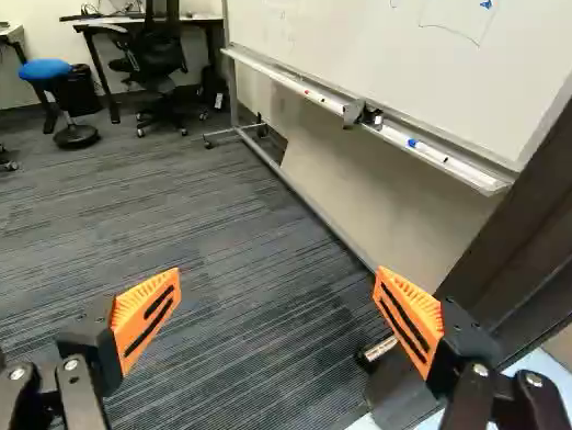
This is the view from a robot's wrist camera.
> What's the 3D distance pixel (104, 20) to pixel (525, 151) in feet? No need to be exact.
10 ft
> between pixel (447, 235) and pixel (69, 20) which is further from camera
pixel (69, 20)
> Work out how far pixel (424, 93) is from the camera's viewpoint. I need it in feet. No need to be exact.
2 ft
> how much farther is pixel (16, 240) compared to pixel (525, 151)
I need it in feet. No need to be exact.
2 ft
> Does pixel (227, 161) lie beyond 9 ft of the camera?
no
